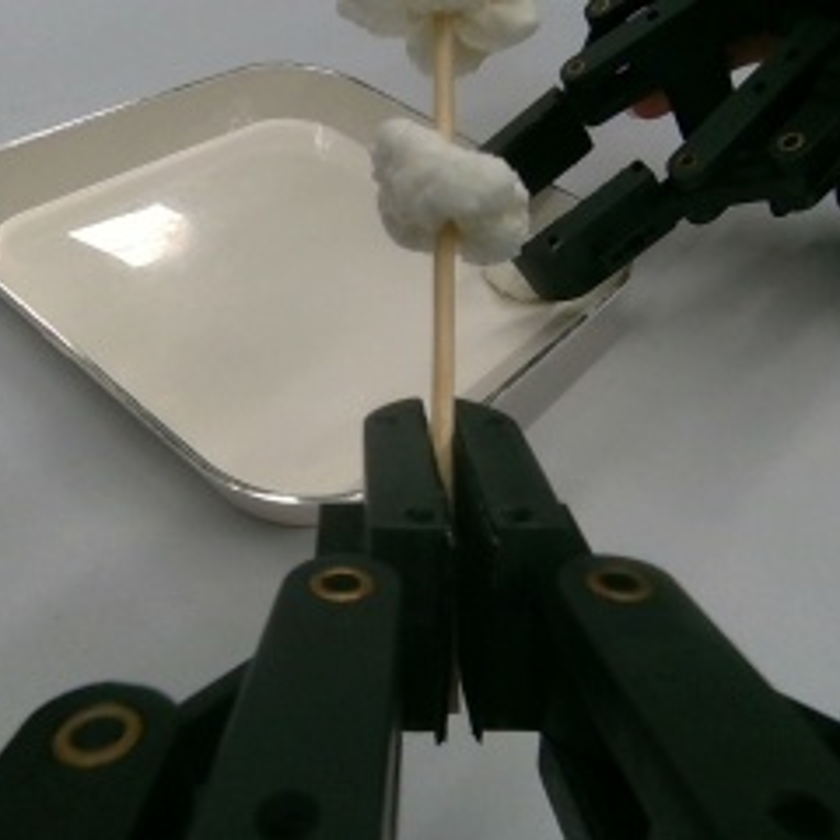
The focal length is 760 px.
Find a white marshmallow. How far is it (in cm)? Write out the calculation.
Location: (442, 183)
Endpoints: (377, 176), (526, 213)
Size in the image = √((526 - 377)² + (213 - 176)²) = 154 px
Real size ≈ 2.2 cm
Distance from the camera = focal length × real size / size in the image = 760 × 2.2 / 154 = 10.9 cm
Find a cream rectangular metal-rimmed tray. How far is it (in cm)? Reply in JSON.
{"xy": [169, 229], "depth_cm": 22.3}
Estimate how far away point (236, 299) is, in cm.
20.7
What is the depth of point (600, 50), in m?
0.214
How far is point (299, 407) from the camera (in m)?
0.184
